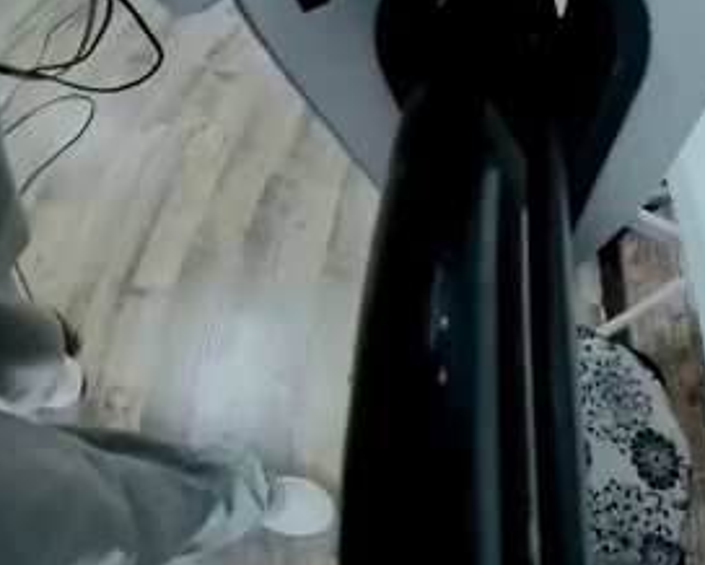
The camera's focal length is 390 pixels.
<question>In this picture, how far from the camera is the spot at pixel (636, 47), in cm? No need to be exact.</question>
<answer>7 centimeters</answer>
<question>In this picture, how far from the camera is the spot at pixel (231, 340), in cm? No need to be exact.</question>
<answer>88 centimeters</answer>
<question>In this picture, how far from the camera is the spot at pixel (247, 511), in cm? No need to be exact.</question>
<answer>72 centimeters</answer>
